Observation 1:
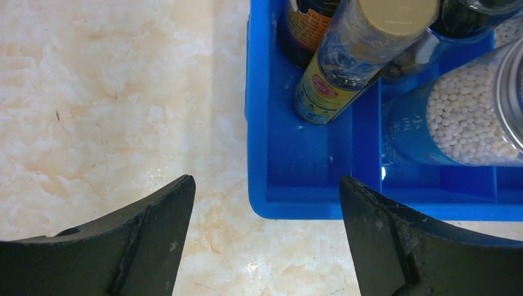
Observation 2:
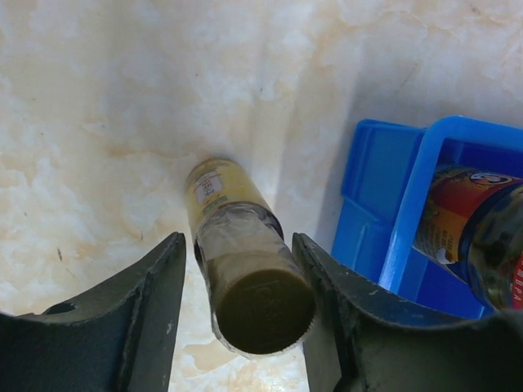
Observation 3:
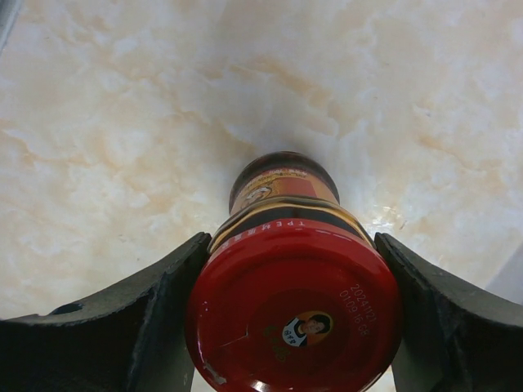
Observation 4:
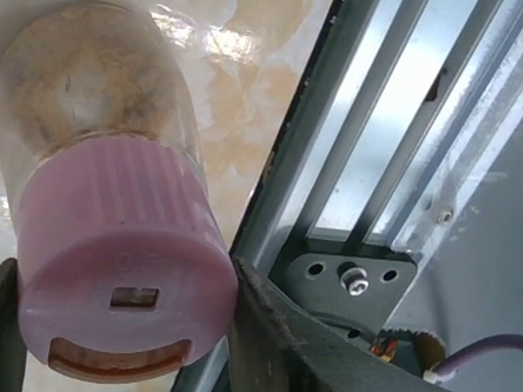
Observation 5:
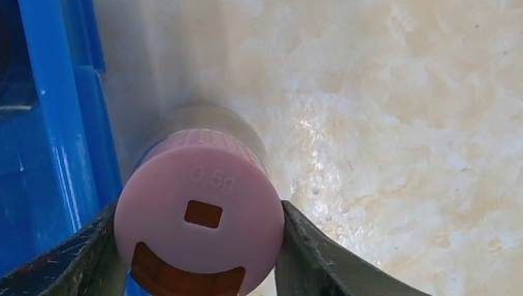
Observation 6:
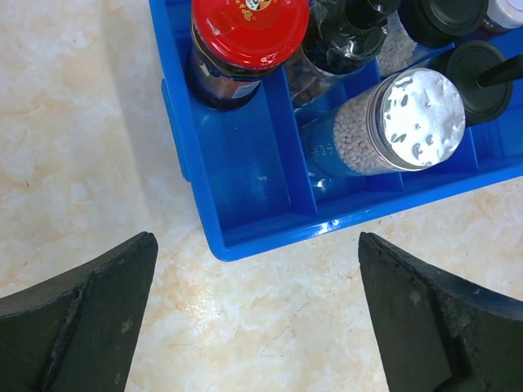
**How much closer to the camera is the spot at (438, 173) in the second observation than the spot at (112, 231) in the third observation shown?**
35 mm

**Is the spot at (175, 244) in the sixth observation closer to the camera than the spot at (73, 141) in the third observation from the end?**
no

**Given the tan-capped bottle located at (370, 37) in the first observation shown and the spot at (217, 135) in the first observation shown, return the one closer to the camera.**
the tan-capped bottle located at (370, 37) in the first observation shown

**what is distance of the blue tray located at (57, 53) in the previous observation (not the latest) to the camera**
approximately 132 mm

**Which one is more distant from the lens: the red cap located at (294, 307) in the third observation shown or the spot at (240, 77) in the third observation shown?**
the spot at (240, 77) in the third observation shown

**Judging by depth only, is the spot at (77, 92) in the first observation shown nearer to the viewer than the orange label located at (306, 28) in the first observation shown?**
no

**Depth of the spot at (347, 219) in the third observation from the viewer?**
approximately 115 mm

